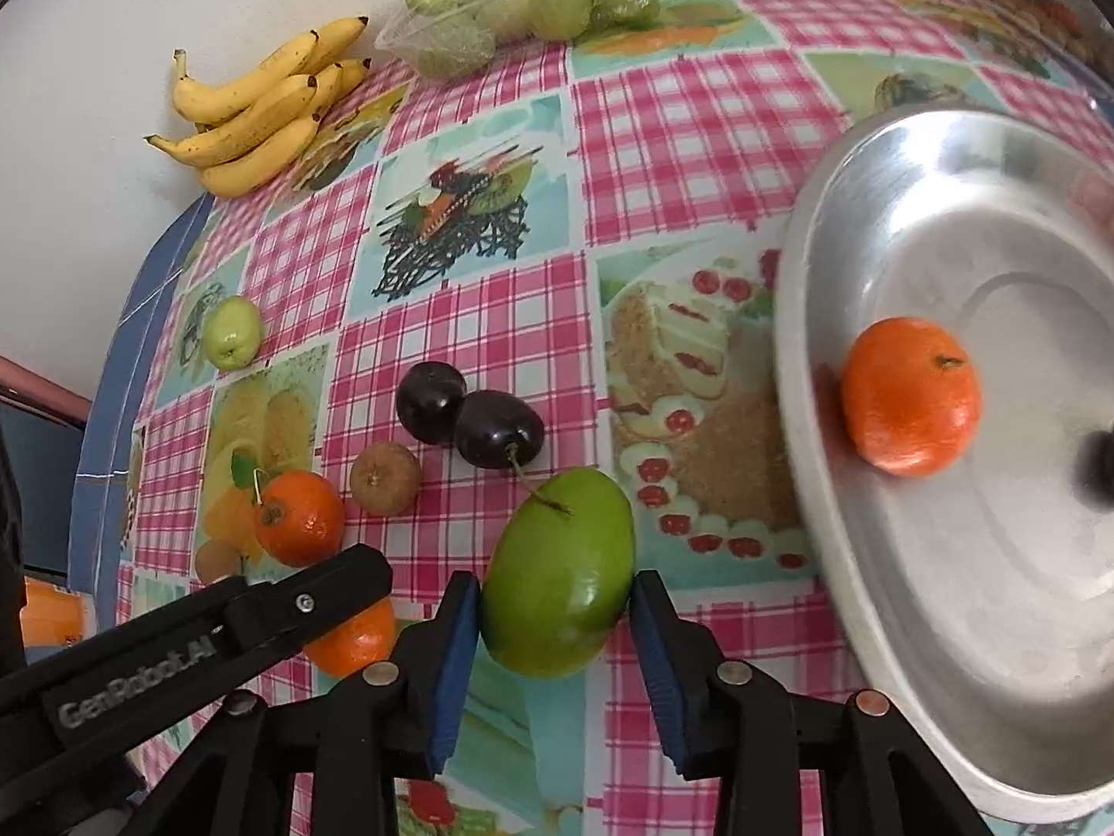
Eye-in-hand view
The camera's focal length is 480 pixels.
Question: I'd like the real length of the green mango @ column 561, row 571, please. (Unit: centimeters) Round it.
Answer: Maybe 6 centimeters.

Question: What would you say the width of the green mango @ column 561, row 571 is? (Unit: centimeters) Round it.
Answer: Around 3 centimeters across.

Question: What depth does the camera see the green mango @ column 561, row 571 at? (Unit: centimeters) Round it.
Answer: About 11 centimeters.

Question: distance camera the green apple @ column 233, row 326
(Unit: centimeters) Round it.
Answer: Close to 21 centimeters.

